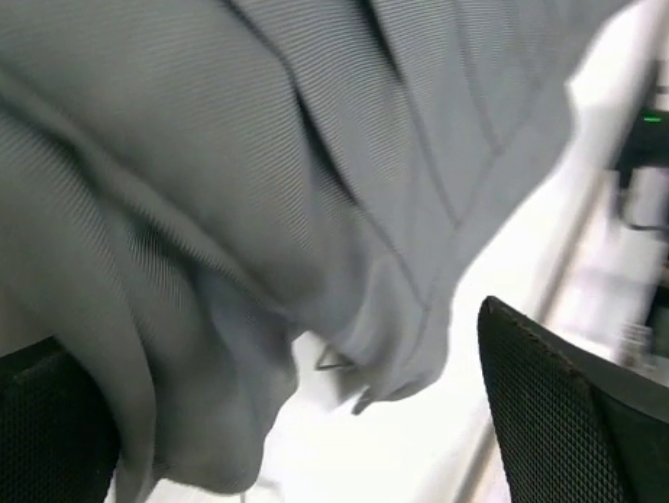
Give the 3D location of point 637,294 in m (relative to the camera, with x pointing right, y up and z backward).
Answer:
(0.521, -0.074, -0.974)

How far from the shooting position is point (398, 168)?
17.2cm

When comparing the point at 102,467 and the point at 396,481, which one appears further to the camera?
the point at 396,481

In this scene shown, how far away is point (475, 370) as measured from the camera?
378mm

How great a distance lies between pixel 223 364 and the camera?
0.138 meters

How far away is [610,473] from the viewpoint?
0.077 metres

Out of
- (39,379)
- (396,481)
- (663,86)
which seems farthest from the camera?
(663,86)

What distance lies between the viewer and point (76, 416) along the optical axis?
108 mm

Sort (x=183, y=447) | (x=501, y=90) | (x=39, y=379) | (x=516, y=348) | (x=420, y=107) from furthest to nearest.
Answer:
(x=501, y=90) > (x=420, y=107) > (x=183, y=447) > (x=516, y=348) > (x=39, y=379)

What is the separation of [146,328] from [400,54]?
0.100m

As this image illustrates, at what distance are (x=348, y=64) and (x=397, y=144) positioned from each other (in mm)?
34

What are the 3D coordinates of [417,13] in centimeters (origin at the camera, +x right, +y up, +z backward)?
(2.4, 6.9, -16.3)

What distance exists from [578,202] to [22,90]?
0.495 meters

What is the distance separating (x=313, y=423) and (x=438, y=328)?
6.5 cm

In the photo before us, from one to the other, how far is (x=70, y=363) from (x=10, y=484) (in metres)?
0.024

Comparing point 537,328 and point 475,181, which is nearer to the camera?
point 537,328

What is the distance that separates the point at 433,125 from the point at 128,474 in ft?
0.450

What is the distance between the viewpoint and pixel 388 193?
0.558 feet

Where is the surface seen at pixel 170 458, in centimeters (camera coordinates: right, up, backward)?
(-4.0, -5.1, -13.9)

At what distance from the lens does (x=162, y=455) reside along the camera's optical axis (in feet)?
0.453

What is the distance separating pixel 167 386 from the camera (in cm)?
12.8

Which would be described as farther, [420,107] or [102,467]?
[420,107]

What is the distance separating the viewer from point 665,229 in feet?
3.280
